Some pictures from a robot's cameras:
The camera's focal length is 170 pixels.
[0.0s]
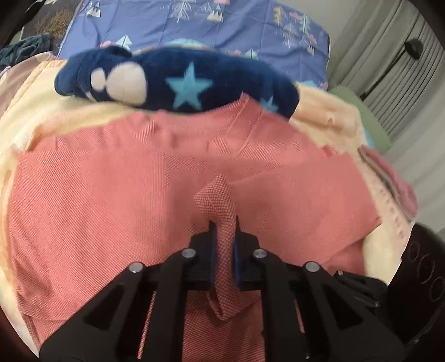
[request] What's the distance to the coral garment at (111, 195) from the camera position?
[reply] 11.2 cm
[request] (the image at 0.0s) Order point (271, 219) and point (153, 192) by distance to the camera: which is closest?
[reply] Point (153, 192)
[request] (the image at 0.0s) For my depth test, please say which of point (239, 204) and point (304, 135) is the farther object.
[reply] Point (304, 135)
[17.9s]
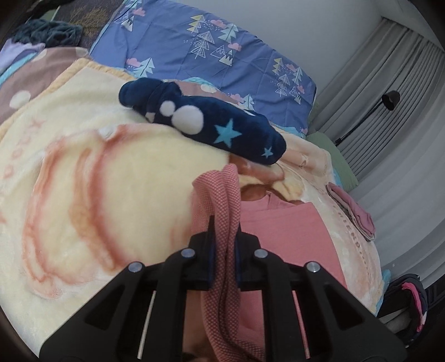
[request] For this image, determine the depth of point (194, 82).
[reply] 61.9 cm
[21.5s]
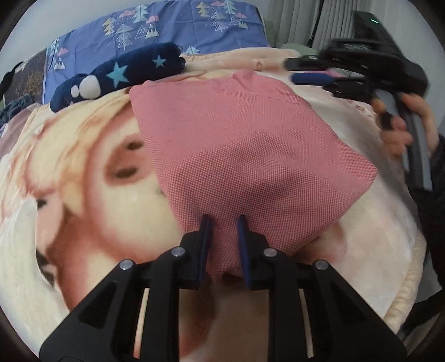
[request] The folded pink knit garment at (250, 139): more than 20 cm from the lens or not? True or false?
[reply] False
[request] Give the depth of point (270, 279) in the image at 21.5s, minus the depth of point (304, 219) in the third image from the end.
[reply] -9.9 cm
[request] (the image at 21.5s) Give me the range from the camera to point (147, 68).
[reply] 27.3 cm
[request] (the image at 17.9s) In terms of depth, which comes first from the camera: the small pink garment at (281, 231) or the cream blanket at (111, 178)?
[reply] The cream blanket
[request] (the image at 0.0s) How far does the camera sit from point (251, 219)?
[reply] 14.0 cm
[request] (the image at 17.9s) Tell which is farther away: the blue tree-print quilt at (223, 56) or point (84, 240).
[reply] The blue tree-print quilt at (223, 56)
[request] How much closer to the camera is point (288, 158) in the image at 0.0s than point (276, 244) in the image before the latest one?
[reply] 4.8 cm
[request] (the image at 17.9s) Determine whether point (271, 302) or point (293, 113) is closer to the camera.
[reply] Point (271, 302)
